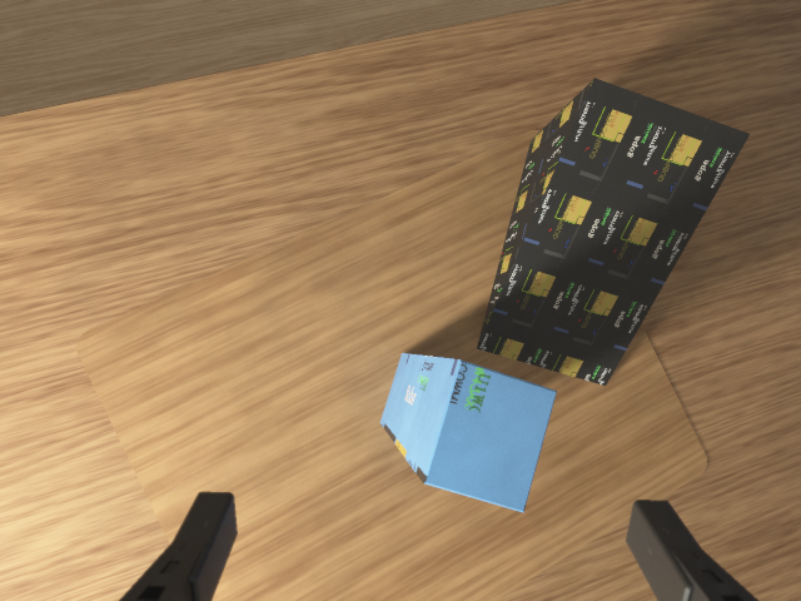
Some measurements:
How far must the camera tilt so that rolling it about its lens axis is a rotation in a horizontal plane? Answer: ~9 deg.
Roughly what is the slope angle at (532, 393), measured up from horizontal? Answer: ~0 deg.
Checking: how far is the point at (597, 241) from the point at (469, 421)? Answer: ~214 mm.
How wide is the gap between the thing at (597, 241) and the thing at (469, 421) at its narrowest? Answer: ~23 mm.
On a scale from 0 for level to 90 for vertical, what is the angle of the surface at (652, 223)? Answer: ~31 deg.
